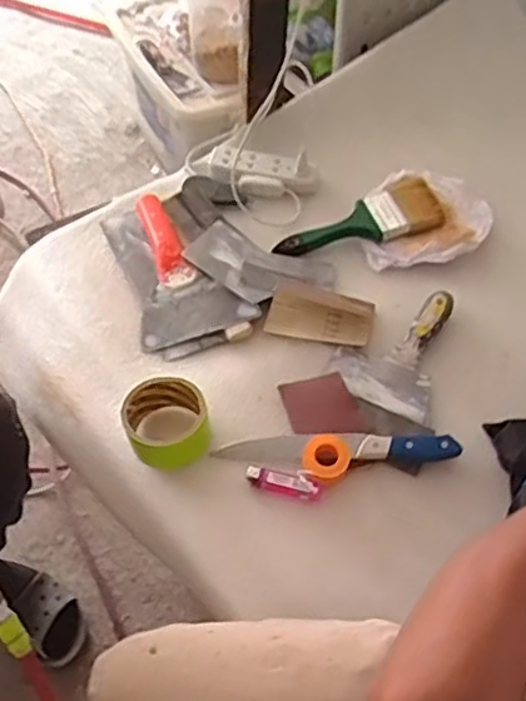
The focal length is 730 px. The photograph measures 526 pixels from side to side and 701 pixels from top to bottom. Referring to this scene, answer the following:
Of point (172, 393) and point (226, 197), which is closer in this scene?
point (172, 393)

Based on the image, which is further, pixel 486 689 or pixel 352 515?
pixel 352 515

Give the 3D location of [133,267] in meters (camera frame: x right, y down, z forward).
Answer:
(-0.160, -0.098, 0.951)

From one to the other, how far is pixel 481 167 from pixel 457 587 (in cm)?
81.7

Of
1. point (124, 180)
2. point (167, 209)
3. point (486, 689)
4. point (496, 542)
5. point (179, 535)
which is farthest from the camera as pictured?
point (124, 180)

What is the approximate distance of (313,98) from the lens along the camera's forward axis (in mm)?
1148

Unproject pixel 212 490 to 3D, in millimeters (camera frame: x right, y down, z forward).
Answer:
(-53, 146, 750)

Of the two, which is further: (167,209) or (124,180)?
(124,180)

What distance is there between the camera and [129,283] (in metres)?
0.937

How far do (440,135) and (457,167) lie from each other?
87 mm

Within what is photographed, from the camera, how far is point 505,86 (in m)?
1.185

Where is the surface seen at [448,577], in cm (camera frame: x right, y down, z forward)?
(9.8, 11.9, 36.7)

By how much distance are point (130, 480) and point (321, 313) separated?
302 mm

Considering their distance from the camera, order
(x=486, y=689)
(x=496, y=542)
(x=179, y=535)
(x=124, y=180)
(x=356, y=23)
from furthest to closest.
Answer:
(x=124, y=180)
(x=356, y=23)
(x=179, y=535)
(x=496, y=542)
(x=486, y=689)

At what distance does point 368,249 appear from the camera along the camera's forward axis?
0.973 m

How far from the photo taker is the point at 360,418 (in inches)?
31.68

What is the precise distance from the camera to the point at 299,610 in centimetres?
66.7

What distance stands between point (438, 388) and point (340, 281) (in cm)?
20.1

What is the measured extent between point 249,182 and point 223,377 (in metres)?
0.314

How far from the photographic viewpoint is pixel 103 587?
117.9 centimetres

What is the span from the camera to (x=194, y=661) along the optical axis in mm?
562

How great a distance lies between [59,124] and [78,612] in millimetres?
1333

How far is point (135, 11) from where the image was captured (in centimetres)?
182.0
